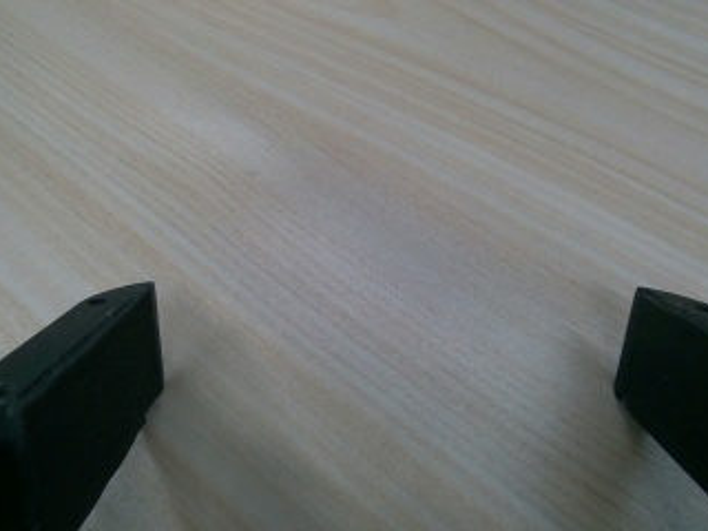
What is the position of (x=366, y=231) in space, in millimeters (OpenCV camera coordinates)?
(3, -8, 115)

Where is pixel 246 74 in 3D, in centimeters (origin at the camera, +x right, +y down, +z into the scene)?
(-3.1, -5.6, 13.8)

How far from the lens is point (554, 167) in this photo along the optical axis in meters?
0.125

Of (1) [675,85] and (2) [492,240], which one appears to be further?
(1) [675,85]

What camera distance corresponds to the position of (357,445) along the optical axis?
93mm

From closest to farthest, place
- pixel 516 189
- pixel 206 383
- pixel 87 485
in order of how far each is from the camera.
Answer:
1. pixel 87 485
2. pixel 206 383
3. pixel 516 189

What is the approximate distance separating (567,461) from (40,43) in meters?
0.180

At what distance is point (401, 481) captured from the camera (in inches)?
3.56

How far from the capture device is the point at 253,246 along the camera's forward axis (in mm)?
112

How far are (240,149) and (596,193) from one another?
0.299 feet

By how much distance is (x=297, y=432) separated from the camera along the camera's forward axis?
9.4cm

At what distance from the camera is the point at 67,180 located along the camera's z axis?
12.0 centimetres

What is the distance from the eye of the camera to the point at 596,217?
0.387 feet

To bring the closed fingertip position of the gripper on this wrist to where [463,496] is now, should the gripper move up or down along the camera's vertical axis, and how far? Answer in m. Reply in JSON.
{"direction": "down", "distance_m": 0.034}

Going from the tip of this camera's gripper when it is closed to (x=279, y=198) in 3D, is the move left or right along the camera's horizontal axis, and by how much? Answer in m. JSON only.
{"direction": "left", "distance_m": 0.024}

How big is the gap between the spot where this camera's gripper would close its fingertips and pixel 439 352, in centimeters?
1.9

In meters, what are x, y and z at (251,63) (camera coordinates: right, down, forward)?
(-0.030, -0.060, 0.140)

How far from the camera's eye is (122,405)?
72mm

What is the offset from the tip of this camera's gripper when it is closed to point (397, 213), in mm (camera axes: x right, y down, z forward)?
(5, -21, 5)

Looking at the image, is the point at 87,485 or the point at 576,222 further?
the point at 576,222

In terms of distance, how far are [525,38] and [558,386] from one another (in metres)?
0.106

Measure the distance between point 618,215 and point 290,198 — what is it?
0.262 feet

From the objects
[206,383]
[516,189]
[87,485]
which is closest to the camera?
[87,485]

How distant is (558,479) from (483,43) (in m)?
0.121

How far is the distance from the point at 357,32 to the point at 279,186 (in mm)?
62

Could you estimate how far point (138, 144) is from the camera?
0.126m

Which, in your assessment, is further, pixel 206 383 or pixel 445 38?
pixel 445 38
